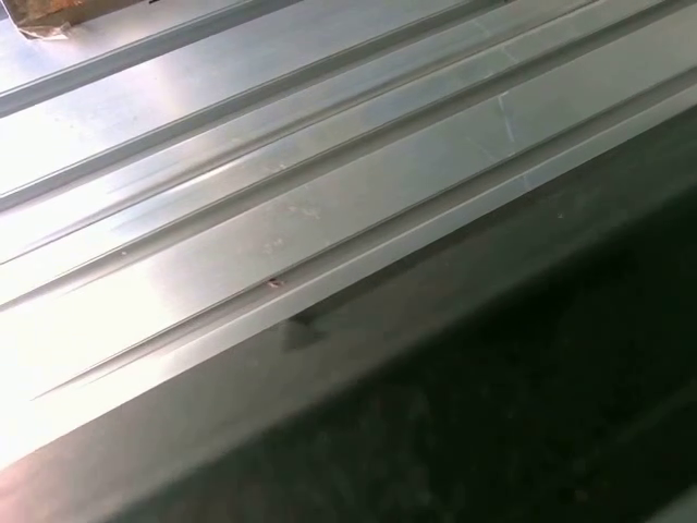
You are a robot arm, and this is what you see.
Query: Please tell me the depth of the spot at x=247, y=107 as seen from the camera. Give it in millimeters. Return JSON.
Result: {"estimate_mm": 195}
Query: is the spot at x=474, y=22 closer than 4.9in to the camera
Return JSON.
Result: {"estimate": false}
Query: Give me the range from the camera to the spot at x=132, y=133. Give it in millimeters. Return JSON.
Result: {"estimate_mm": 187}
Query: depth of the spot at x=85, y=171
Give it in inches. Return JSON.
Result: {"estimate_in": 7.2}
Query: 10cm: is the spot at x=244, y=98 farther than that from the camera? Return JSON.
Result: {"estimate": true}
